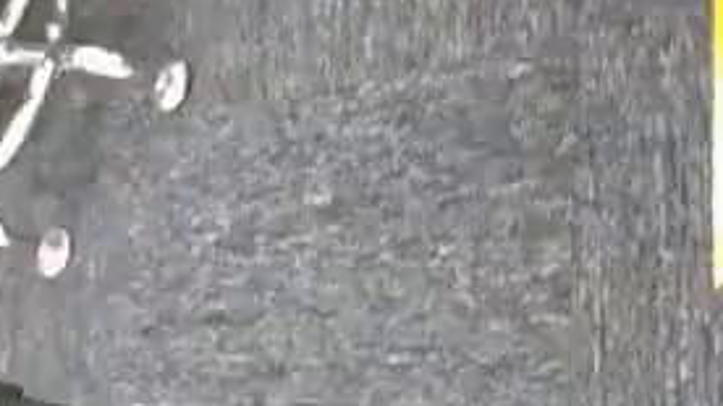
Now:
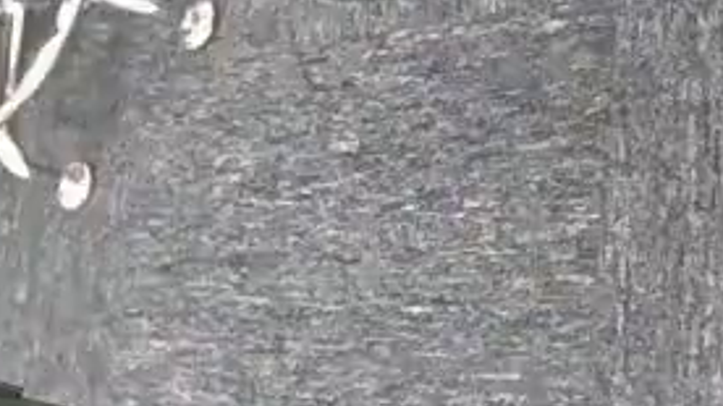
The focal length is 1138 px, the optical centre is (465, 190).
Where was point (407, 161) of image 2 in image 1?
[380, 210]
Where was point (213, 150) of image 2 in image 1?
[189, 210]
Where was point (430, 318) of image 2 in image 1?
[409, 366]
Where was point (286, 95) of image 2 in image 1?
[260, 152]
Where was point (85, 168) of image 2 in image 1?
[63, 235]
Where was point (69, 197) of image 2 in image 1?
[48, 264]
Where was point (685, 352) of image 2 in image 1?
[662, 386]
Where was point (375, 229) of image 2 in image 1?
[352, 280]
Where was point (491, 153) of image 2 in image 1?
[462, 198]
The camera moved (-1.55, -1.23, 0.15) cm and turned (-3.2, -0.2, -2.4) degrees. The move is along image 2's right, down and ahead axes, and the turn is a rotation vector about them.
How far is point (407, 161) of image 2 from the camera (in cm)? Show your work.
Same point in image 1: (380, 210)
Lens distortion: small
Corrected for the turn = (380, 210) rotated by (3.2, 0.2, 2.4) degrees = (385, 143)
Shift in x = 385 - 407 = -22 px
Pixels from centre = 385 - 465 = -80 px
Depth = (focal length * move right - pixels from centre * move ahead) / shift = (1138 * (-1.55) - (-80) * 0.15) / (-22) = (-1763.9 - (-12)) / (-22) = -1751.9 / (-22) = 79.6 cm
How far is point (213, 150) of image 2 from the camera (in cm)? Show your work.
Same point in image 1: (189, 210)
Lens distortion: small
Corrected for the turn = (189, 210) rotated by (3.2, 0.2, 2.4) degrees = (194, 135)
Shift in x = 194 - 213 = -19 px
Pixels from centre = 194 - 465 = -271 px
Depth = (focal length * move right - pixels from centre * move ahead) / shift = (1138 * (-1.55) - (-271) * 0.15) / (-19) = (-1763.9 - (-40.65)) / (-19) = -1723.25 / (-19) = 90.7 cm
